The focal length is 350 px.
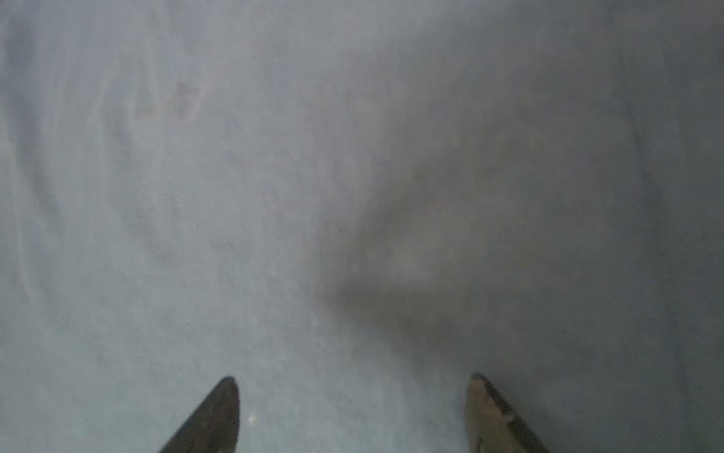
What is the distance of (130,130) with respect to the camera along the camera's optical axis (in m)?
0.178

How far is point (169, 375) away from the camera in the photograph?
0.531 feet

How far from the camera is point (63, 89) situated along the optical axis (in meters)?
0.213

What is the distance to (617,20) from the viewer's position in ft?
0.278

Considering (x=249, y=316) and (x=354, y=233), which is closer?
(x=354, y=233)

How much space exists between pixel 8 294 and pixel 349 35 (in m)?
0.292

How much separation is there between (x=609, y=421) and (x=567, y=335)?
1.9 cm

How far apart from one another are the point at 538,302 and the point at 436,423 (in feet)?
0.145

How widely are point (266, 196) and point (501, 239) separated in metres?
0.085

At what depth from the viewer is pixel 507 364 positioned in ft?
0.325

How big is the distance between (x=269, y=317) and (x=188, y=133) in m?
0.086

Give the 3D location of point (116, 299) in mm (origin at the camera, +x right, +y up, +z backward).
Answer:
(-125, -34, -181)

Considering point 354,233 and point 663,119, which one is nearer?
point 663,119

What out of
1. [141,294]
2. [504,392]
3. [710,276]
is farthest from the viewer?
[141,294]

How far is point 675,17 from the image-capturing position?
80 mm

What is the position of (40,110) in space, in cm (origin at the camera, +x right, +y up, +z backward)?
(-21.6, 7.4, -22.7)

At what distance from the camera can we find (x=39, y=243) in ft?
0.732

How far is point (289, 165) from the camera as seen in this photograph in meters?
0.131

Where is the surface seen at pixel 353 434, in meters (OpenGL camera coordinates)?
(-0.003, -0.062, -0.121)

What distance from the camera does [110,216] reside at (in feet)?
0.609

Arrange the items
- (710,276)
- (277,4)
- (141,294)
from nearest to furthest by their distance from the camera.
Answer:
1. (710,276)
2. (277,4)
3. (141,294)
